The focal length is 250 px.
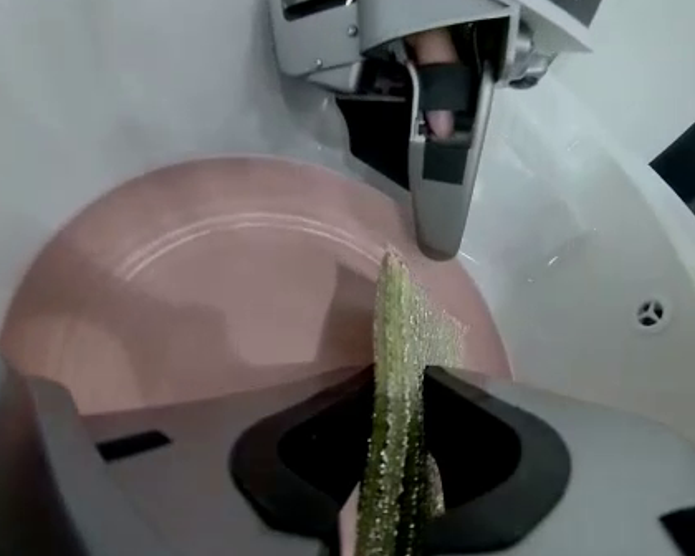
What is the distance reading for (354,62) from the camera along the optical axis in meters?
0.092

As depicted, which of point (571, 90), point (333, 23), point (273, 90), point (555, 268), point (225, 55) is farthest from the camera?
point (571, 90)

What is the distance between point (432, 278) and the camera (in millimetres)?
156

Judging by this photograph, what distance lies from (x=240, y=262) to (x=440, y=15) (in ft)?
0.468

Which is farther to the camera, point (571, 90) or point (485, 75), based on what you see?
point (571, 90)

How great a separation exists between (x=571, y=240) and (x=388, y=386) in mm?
205

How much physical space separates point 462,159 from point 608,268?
149 mm

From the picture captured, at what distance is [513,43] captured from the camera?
0.161ft

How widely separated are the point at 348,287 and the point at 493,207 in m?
0.148

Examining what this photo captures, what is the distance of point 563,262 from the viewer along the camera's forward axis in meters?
0.163

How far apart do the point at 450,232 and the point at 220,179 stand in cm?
12.4

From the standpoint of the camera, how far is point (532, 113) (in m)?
0.221

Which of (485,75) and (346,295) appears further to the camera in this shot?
(346,295)

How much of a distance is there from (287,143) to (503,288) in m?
0.222

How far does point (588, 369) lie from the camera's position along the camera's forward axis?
10.0cm

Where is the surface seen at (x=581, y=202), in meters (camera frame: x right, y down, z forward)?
(0.235, -0.073, 0.174)

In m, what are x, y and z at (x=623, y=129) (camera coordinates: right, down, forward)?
(0.440, -0.238, 0.204)

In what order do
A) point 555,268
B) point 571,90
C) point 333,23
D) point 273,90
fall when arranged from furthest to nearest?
1. point 571,90
2. point 555,268
3. point 273,90
4. point 333,23

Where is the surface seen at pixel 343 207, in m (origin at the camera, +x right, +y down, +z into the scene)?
(-0.003, -0.042, 0.148)

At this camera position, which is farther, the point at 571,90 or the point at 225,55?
the point at 571,90

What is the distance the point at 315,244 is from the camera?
151 mm

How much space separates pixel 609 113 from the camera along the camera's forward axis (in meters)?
0.203

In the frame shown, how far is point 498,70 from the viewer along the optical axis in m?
0.062
